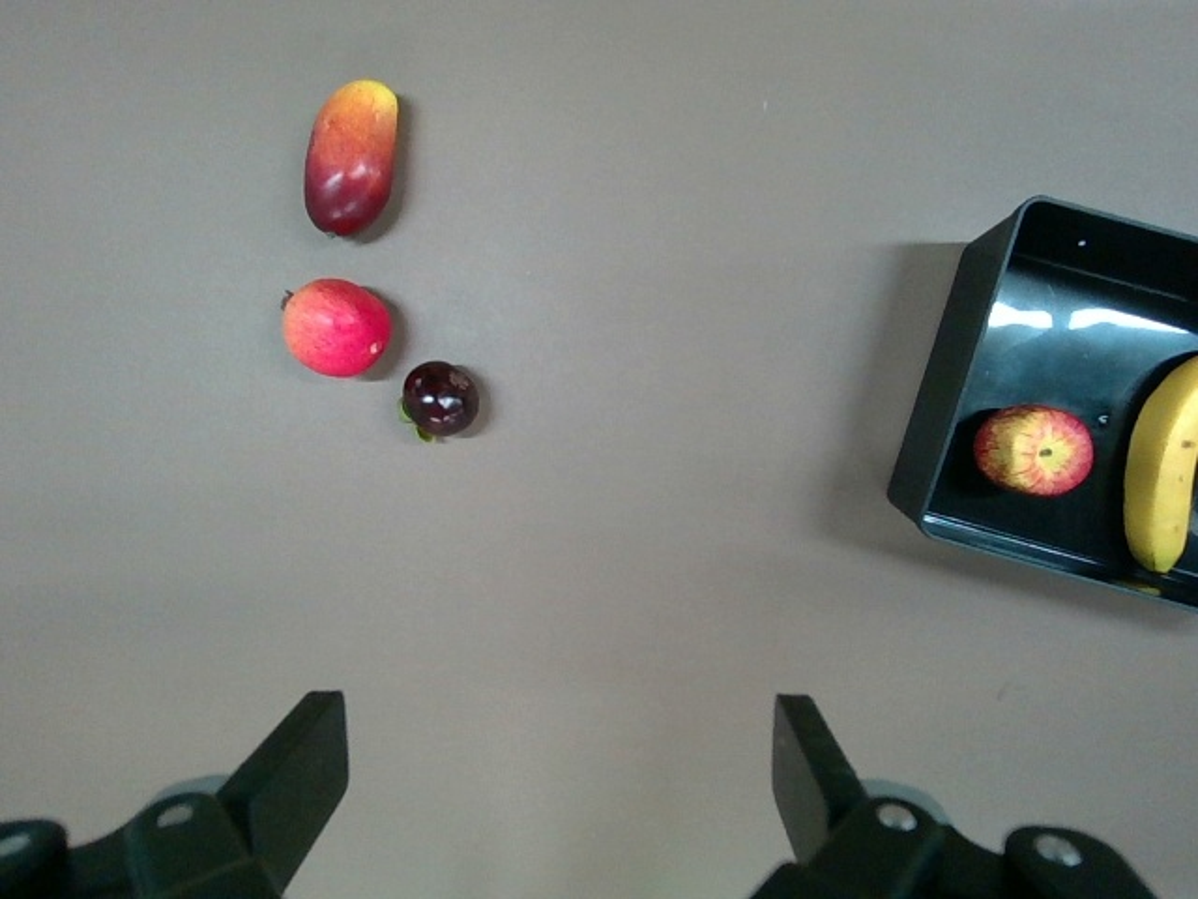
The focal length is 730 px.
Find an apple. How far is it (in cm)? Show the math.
Pixel: (1034, 450)
Edges: (1034, 405), (1034, 495)
Size in the image = 495 - 405 = 90 px
Physical size ≈ 6.7 cm
Distance from the camera = focal length × physical size / size in the image = 730 × 6.7 / 90 = 54.3 cm
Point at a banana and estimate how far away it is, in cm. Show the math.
Pixel: (1159, 471)
Edges: (1160, 381), (1160, 574)
Size in the image = 574 - 381 = 193 px
Physical size ≈ 15.2 cm
Distance from the camera = focal length × physical size / size in the image = 730 × 15.2 / 193 = 57.5 cm
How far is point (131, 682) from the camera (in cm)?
65.8
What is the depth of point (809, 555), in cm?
61.4
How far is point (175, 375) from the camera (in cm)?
62.7
